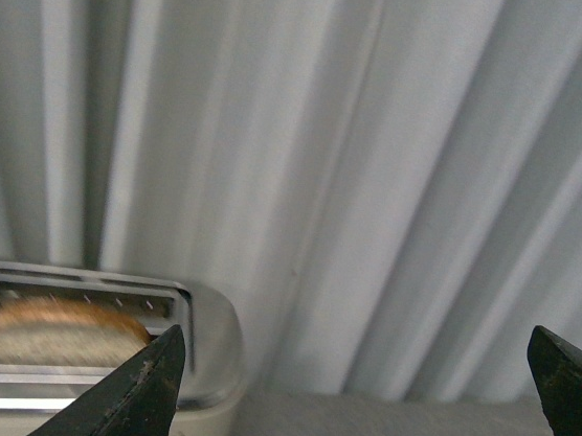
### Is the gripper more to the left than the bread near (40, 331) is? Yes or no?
no

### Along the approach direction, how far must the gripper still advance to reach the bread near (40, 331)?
14.2 cm

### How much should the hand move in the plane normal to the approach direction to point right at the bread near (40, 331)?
left by 20.0 cm, down by 12.8 cm

